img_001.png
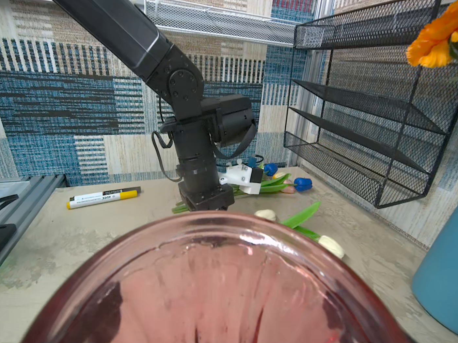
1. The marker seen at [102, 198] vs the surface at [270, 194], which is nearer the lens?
marker seen at [102, 198]
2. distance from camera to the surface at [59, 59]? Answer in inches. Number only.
20.0
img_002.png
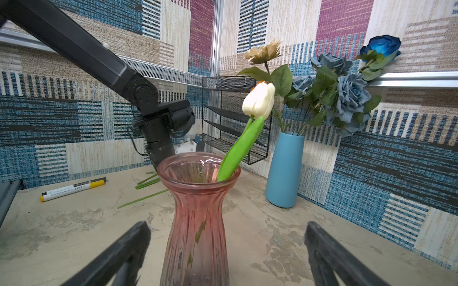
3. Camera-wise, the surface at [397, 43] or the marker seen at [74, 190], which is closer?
surface at [397, 43]
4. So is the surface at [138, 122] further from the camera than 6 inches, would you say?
yes
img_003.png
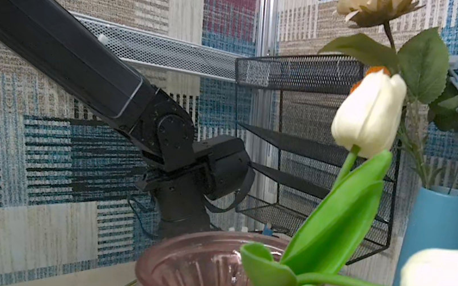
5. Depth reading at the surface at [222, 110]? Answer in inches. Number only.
35.9
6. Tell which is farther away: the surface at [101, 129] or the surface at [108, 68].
surface at [101, 129]
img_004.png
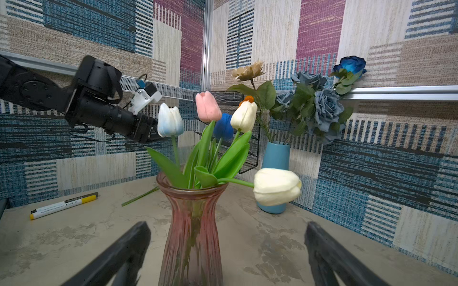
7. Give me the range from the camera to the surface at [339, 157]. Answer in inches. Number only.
21.0
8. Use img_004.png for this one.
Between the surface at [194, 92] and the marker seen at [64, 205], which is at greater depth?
surface at [194, 92]
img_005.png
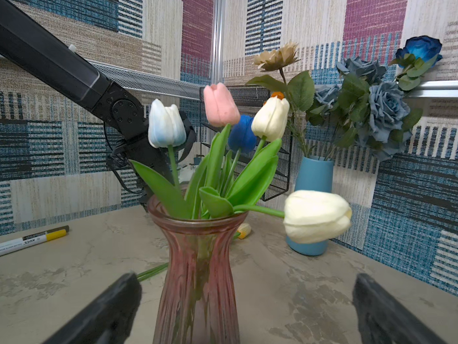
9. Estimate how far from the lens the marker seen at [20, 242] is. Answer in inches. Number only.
20.1
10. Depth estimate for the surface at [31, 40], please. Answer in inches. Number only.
11.3
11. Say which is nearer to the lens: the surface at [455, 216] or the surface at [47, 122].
surface at [455, 216]
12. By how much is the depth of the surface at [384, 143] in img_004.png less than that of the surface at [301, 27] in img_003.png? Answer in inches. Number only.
15.8
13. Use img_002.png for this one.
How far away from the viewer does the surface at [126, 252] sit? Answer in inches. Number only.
3.0
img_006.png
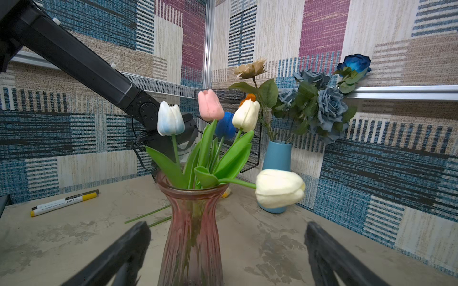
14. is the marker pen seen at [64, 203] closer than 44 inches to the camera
yes
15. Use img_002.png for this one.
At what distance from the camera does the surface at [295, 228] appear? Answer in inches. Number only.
16.9
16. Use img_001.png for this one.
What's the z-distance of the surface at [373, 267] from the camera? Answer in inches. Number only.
14.9
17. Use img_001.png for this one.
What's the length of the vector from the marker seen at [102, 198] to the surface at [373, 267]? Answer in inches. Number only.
21.5
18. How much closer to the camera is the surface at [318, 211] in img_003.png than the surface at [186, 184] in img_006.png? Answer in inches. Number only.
1.4
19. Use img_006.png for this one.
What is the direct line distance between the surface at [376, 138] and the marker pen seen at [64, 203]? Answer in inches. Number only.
36.5
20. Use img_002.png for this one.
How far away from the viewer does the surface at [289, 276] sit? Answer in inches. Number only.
12.0
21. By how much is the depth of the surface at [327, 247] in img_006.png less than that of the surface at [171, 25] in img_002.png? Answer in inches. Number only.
25.3
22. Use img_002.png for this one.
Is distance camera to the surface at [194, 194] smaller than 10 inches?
yes
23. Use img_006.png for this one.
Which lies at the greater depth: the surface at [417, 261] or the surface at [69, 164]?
surface at [69, 164]
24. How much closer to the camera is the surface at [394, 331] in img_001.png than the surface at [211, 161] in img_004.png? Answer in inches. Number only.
5.3
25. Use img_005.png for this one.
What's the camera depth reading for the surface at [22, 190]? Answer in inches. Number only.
24.8
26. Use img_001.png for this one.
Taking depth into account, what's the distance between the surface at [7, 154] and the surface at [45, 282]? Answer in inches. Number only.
16.6
